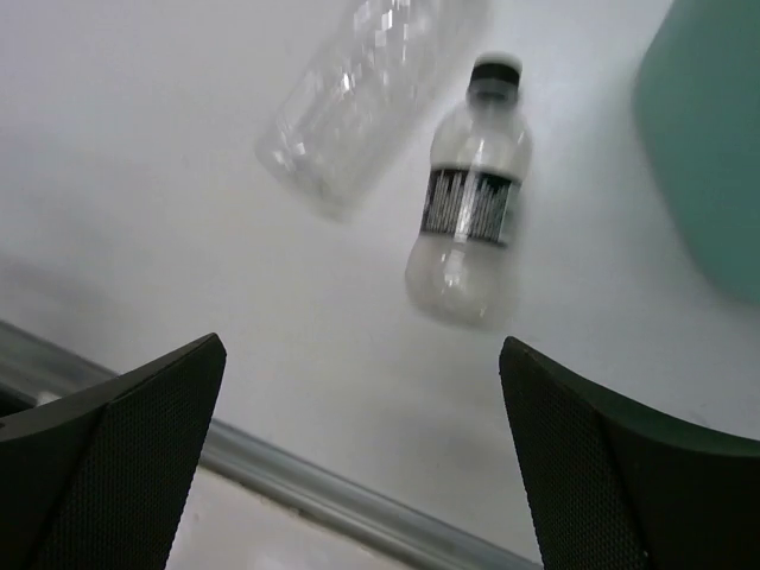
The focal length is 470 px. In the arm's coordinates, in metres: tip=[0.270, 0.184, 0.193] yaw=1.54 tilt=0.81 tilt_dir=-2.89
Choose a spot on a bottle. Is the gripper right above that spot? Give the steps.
Bottle: pixel (481, 143)
Going straight down, the gripper lands at: (434, 294)
Offset right in the picture ≈ 0.024 m
Offset up in the picture ≈ 0.087 m
Picture right, in the arm's axes = (cos(yaw), sin(yaw)) = (cos(1.54), sin(1.54)) = (0.031, 1.000)
Picture up, in the arm's axes = (-sin(yaw), cos(yaw)) = (-1.000, 0.031)
Move = offset right · picture right + offset up · picture up = 0.024 · (0.031, 1.000) + 0.087 · (-1.000, 0.031) = (-0.086, 0.027) m
Target = tip + move = (0.270, 0.184) + (-0.086, 0.027) = (0.184, 0.211) m
Length of the move = √((-0.086)² + 0.027²) = 0.090 m
Lined up (within 0.02 m)? 0.090 ≥ 0.02, so no
